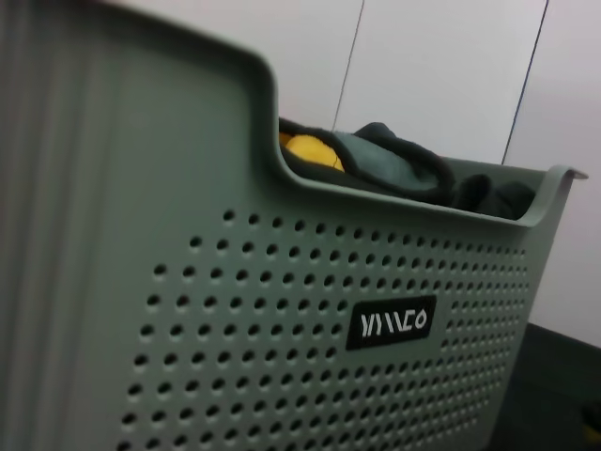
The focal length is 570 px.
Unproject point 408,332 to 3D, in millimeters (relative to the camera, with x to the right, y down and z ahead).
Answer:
(54, 49, 268)

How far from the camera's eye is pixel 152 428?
0.192 meters

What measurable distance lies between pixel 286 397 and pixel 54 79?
5.60 inches

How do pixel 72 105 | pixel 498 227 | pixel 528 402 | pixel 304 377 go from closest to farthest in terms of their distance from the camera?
pixel 72 105, pixel 304 377, pixel 498 227, pixel 528 402

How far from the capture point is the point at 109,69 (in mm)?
158

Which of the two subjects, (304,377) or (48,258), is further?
(304,377)

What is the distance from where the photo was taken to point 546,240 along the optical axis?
0.341 m

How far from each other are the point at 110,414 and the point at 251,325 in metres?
0.055

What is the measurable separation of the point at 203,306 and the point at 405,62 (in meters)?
0.523

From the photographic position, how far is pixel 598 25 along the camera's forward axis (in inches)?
32.68

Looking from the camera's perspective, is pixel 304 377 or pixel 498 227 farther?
pixel 498 227

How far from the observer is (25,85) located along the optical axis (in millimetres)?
151

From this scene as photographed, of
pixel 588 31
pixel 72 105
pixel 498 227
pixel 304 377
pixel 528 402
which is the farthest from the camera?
pixel 588 31

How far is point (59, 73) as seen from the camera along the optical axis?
0.153 metres

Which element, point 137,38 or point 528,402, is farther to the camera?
point 528,402

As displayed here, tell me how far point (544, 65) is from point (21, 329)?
875 millimetres

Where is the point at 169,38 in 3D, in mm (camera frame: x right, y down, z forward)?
(-35, -54, 164)

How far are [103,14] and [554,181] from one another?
26.2 centimetres

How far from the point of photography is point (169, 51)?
165 millimetres

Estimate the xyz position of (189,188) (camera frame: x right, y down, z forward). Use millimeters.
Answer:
(-33, -13, 180)

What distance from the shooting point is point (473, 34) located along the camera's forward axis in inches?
29.22

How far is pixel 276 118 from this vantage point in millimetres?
184

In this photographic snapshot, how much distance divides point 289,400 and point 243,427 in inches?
0.85
